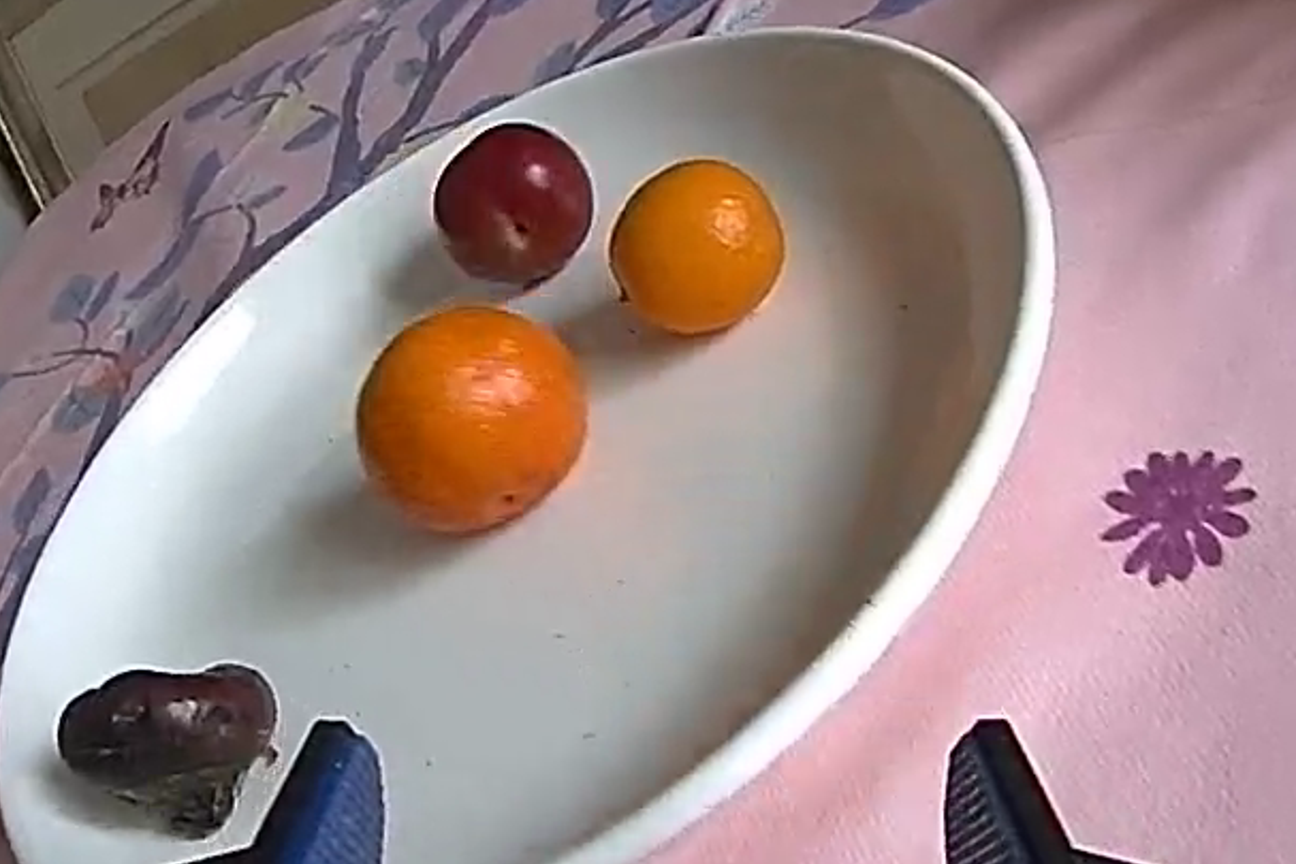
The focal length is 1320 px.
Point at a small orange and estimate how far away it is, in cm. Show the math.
Pixel: (475, 404)
Edge pixels: (390, 496), (552, 334)
Size in pixels = √((552 − 390)² + (496 − 334)²) = 229 px
Physical size ≈ 4.6 cm
Depth = focal length × physical size ÷ size in pixels = 1320 × 4.6 ÷ 229 = 26.5 cm
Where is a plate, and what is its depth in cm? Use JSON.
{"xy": [571, 683], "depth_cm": 23.7}
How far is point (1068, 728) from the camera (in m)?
0.19
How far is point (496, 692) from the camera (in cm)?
24.4
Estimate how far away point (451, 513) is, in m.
0.26
